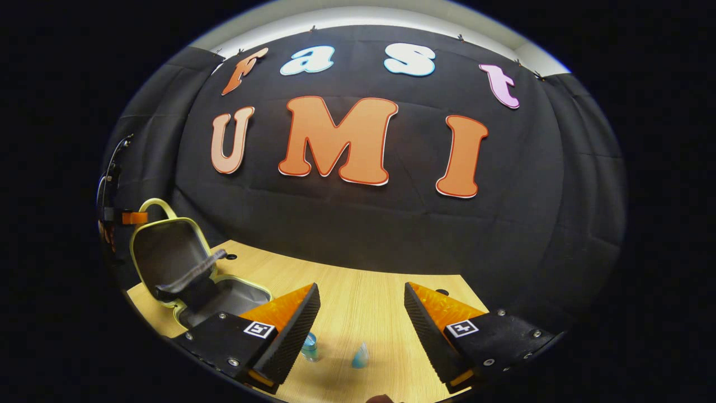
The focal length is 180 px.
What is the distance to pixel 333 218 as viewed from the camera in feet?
1.900

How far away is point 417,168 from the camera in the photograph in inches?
19.30

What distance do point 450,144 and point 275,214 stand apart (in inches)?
24.34

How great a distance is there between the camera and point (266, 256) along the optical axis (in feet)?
2.176

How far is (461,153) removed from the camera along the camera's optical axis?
0.451 meters

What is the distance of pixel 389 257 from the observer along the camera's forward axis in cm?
61.7

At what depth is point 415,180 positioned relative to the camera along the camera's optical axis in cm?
50.5

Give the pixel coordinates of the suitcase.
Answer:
(184,268)

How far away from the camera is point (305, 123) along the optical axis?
47.0 centimetres

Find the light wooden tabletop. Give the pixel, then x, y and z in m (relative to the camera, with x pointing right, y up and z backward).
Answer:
(358, 300), at (0.008, -0.277, -0.509)

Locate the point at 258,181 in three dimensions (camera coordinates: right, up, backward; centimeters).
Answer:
(-34.0, 14.8, -56.4)

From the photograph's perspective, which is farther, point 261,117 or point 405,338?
point 261,117

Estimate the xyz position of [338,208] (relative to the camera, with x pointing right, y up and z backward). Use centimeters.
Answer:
(-5.5, 3.8, -56.4)

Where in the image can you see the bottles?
(361, 355)

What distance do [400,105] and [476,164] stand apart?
0.301 meters

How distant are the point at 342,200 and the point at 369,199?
82 mm

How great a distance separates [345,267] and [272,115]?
0.668 m

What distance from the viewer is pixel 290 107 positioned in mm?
454

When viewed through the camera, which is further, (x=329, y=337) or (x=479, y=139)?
(x=479, y=139)

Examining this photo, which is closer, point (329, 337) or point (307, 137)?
point (329, 337)
